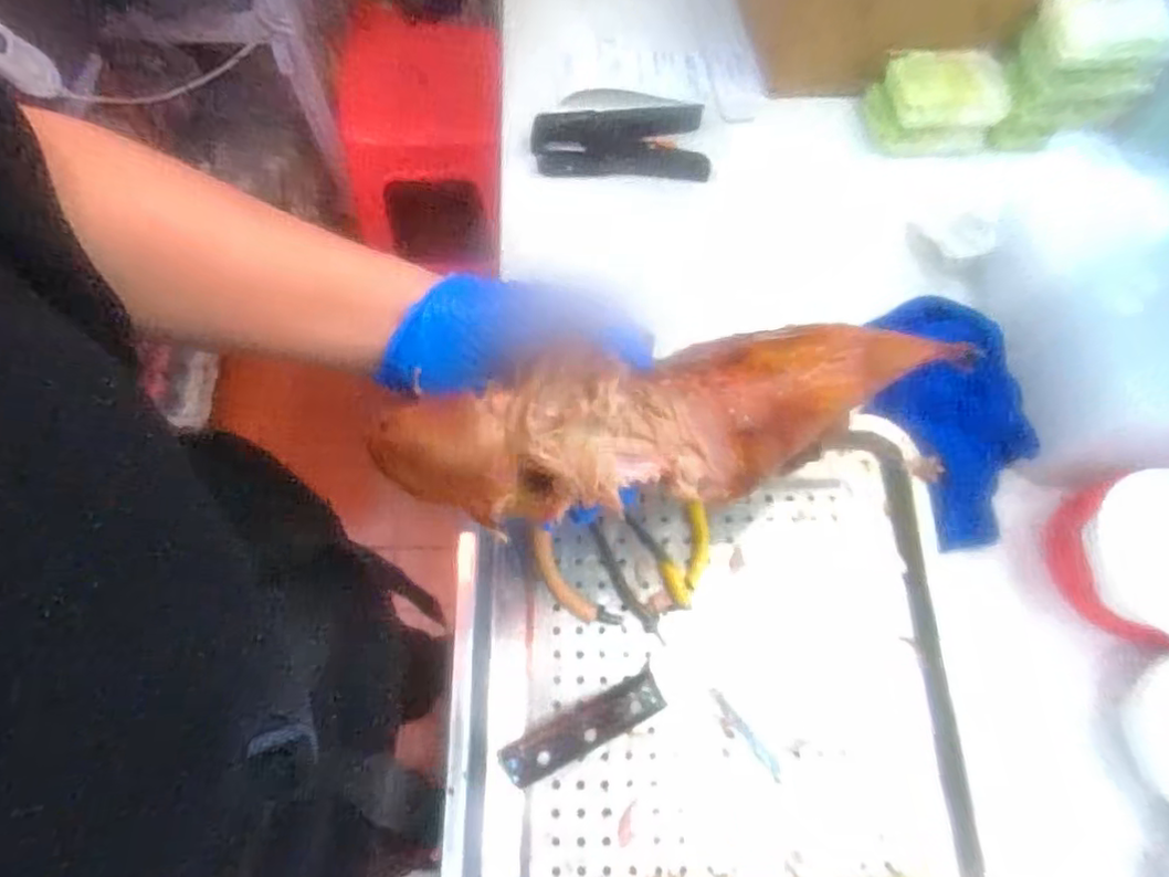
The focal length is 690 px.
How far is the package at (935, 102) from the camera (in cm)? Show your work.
Edge pixels: (859, 104), (1011, 104)
Physical size ≈ 14.4 cm
Size in pixels = 1011 − 859 = 152 px
Depth = focal length × physical size ÷ size in pixels = 690 × 14.4 ÷ 152 = 65.4 cm
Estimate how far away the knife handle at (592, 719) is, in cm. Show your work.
Edge pixels: (504, 771), (658, 685)
Physical size ≈ 11.4 cm
Size in pixels = √((658 − 504)² + (771 − 685)²) = 176 px
Depth = focal length × physical size ÷ size in pixels = 690 × 11.4 ÷ 176 = 44.7 cm
